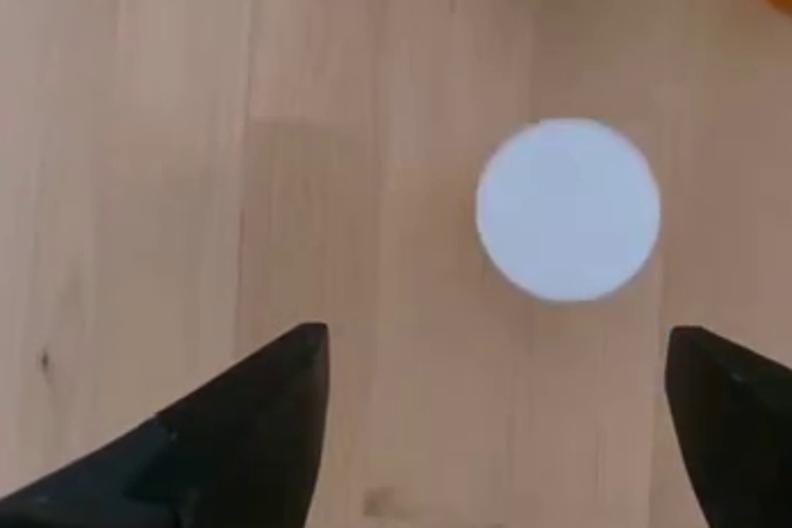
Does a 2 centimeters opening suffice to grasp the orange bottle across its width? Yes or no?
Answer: no
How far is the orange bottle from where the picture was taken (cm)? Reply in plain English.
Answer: 17.5 centimeters, roughly.
